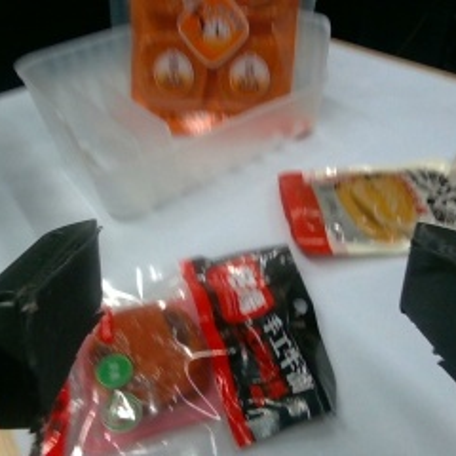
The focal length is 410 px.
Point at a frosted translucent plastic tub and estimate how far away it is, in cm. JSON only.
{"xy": [145, 166], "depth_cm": 28.5}
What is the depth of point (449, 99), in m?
0.41
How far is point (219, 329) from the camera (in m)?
0.22
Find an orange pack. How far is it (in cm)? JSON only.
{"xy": [211, 44], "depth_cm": 35.9}
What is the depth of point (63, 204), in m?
0.34
